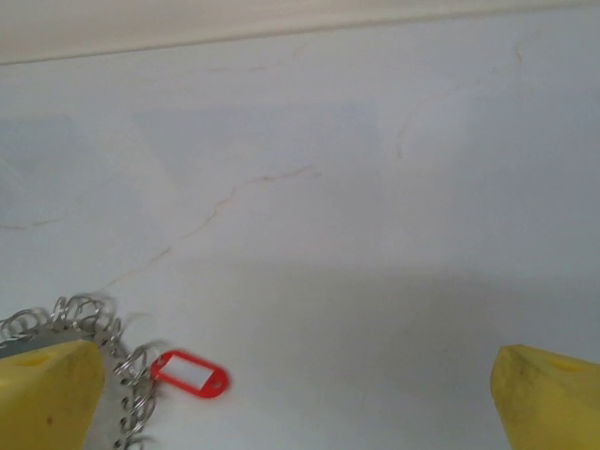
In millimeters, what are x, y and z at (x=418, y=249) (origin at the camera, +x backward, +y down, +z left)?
(-257, 16, -77)

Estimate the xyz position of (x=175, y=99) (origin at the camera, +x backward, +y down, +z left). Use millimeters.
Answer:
(-422, -137, 136)

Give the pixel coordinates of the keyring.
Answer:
(82, 313)

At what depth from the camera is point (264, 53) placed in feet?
1.459

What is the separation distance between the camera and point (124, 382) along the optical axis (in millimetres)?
238

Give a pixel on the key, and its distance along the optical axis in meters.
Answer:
[187,373], 0.233 meters

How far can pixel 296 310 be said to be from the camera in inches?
9.71

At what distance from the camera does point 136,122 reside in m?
0.410

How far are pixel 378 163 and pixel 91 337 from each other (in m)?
0.243

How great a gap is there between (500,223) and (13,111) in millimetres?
558

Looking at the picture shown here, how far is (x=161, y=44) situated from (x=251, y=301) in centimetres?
44.2

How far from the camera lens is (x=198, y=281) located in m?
0.273

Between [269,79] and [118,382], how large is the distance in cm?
31.5

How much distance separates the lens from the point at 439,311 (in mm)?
230

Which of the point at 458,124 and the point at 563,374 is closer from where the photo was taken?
the point at 563,374

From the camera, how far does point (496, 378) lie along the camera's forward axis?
0.095 meters

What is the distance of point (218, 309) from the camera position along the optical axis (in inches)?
10.12

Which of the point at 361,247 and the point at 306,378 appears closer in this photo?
the point at 306,378

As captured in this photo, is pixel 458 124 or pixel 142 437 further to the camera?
pixel 458 124
